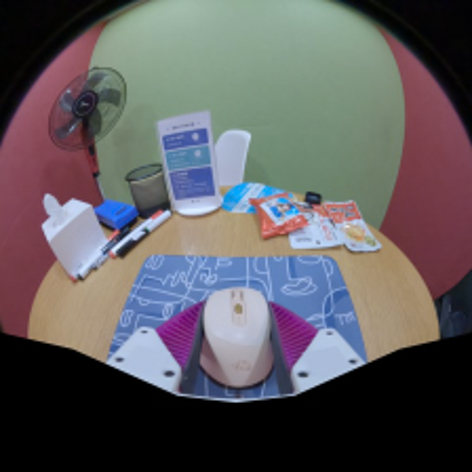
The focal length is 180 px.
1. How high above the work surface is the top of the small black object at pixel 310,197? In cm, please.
2.1 cm
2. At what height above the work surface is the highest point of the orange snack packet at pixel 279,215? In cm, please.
3.4 cm
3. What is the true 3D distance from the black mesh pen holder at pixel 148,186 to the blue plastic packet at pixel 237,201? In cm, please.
19.5 cm
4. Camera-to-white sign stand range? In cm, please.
30.9 cm
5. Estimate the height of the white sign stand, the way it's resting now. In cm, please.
19.2 cm
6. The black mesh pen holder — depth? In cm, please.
33.6 cm
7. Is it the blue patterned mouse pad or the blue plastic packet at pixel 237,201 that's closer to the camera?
The blue patterned mouse pad
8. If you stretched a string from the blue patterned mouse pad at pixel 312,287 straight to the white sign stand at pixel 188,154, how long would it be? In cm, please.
30.0 cm
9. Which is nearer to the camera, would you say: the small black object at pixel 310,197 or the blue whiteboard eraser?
The blue whiteboard eraser
